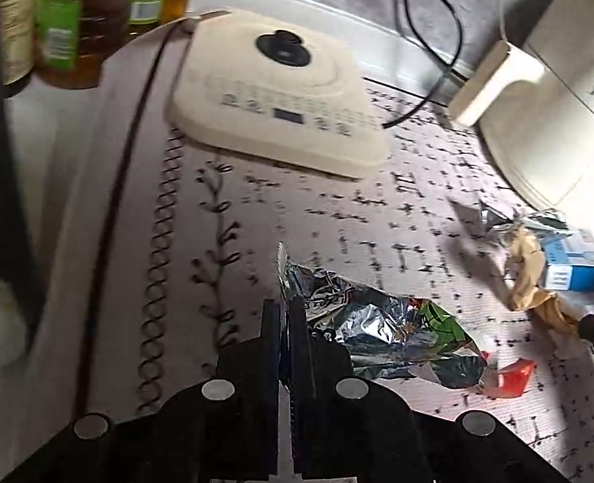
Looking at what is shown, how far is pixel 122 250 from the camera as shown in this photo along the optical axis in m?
0.210

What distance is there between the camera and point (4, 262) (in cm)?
10.6

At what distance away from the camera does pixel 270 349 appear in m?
0.097

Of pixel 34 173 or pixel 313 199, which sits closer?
pixel 34 173

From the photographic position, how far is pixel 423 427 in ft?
0.246

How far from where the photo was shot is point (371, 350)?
0.151 m

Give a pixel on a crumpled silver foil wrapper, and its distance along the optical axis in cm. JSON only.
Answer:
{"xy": [379, 323], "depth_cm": 15.6}

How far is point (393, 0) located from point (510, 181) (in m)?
0.256

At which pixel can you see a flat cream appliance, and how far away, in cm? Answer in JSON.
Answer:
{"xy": [280, 101], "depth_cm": 30.4}

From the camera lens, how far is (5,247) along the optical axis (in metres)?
0.099

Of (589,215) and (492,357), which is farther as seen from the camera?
(589,215)

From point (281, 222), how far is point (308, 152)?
0.054 metres

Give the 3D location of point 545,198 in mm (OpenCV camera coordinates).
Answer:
(275, -42, 389)

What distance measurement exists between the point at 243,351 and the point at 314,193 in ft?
0.690

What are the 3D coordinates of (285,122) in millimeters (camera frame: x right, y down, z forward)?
(-8, -87, 289)

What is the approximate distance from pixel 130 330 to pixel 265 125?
16.8cm

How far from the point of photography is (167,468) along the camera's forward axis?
0.191 ft

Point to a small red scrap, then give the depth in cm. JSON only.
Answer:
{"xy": [512, 376], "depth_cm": 21.3}

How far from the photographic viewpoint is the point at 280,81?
321 millimetres

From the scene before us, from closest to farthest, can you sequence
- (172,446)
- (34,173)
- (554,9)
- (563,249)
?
(172,446), (34,173), (563,249), (554,9)
